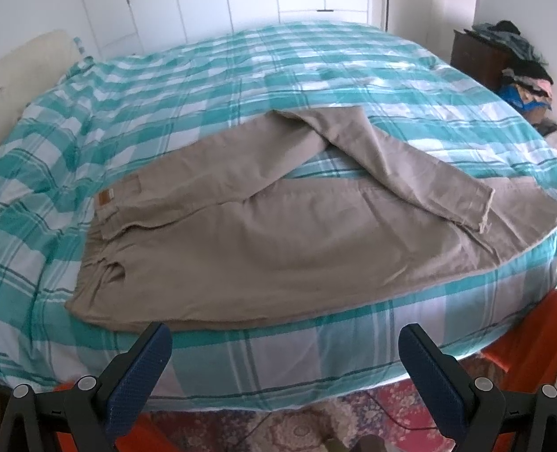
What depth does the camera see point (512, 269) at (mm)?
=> 287
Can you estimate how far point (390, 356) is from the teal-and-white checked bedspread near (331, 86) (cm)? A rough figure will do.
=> 68
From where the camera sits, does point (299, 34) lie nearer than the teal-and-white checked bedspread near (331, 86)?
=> No.
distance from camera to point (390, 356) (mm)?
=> 288
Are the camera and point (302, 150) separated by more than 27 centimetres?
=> Yes.
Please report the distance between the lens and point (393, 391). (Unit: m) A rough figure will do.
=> 0.60
